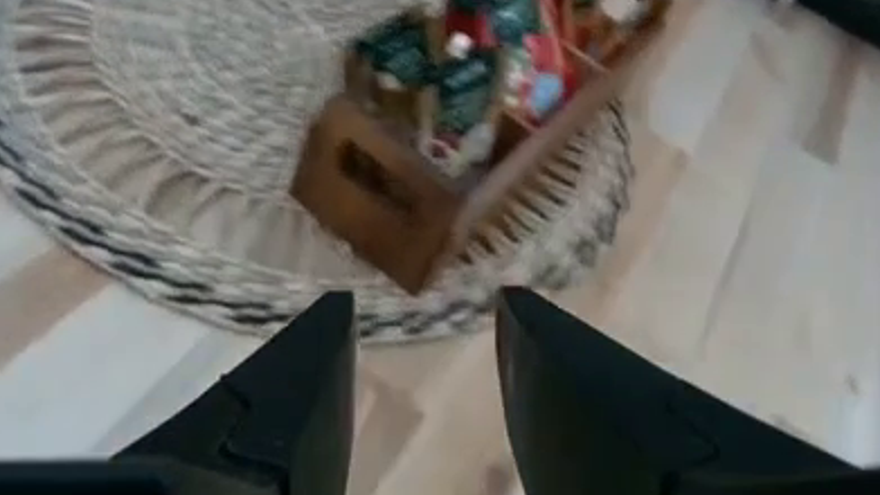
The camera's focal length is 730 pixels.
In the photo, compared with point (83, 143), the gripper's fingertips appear lower.
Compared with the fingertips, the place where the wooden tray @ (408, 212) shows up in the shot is higher.
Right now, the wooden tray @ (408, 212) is 19.0 cm from the gripper tips.
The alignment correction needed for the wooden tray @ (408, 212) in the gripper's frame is 0.7 cm to the right and 5.2 cm down.
